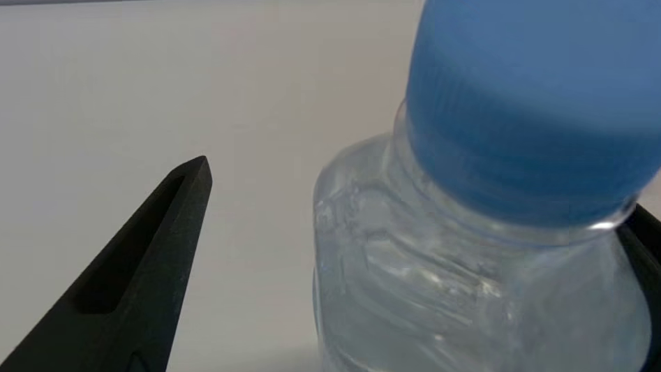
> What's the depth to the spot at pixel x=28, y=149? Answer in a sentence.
Seen from the camera, the spot at pixel x=28, y=149 lies at a depth of 26.6 cm.
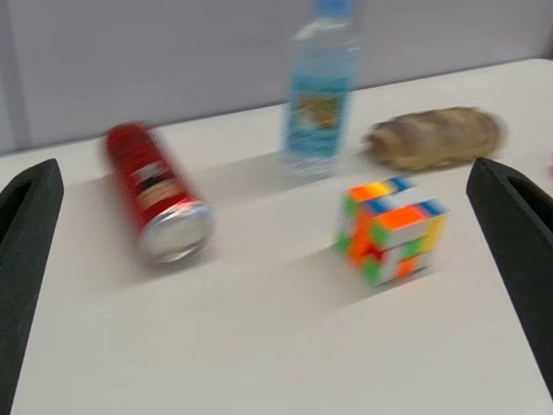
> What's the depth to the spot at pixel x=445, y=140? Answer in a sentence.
Seen from the camera, the spot at pixel x=445, y=140 lies at a depth of 56.5 cm.
